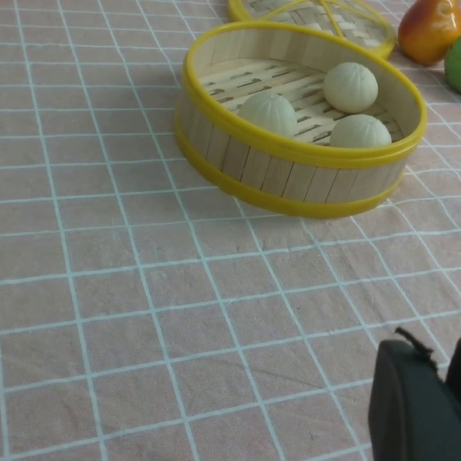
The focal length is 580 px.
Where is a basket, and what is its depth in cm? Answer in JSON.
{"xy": [282, 177], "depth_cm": 46.7}
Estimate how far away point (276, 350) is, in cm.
39.7
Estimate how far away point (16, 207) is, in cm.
44.8
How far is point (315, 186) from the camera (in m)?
0.472
